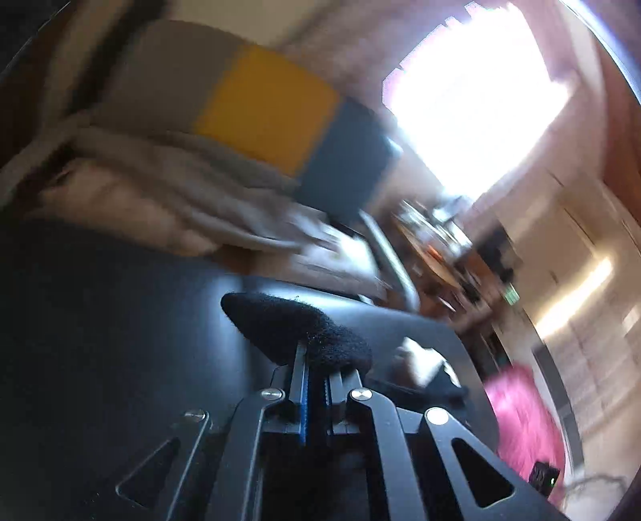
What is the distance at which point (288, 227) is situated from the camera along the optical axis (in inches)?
27.00

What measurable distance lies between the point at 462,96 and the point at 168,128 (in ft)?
4.690

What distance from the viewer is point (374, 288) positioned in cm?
92.9

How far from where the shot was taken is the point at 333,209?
3.179 feet

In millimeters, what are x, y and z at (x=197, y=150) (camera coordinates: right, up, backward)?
(-330, 359, -568)

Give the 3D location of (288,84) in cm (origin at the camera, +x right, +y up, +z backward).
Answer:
(-8.5, 62.8, -61.4)

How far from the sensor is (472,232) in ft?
5.306

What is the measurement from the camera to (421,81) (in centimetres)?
82.5

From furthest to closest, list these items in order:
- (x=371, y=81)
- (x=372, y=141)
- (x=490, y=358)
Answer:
(x=490, y=358), (x=372, y=141), (x=371, y=81)

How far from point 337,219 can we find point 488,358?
2.516 metres

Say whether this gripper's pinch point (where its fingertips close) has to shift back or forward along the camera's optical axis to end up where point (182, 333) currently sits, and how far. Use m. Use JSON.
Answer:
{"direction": "forward", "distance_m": 0.123}

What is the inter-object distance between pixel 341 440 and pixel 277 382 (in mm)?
36

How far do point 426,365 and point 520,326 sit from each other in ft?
9.411

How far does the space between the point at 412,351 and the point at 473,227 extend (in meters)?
1.633

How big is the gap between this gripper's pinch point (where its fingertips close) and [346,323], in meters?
0.340

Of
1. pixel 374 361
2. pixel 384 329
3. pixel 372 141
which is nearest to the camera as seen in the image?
pixel 374 361

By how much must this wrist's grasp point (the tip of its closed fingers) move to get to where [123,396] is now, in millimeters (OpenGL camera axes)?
(-184, -79, -33)

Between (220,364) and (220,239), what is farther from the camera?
(220,239)

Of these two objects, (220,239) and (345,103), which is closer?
(220,239)

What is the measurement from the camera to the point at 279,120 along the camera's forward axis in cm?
67.7

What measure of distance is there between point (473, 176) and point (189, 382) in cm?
191.9

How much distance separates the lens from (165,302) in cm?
26.3

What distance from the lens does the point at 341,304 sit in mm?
493

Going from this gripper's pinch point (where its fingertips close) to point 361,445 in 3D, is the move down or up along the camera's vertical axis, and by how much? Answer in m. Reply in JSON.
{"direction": "down", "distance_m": 0.022}

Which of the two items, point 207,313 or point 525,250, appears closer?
point 207,313

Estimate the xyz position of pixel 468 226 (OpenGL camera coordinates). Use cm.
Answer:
(116.6, 39.1, -157.9)

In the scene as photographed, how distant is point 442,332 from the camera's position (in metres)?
0.754
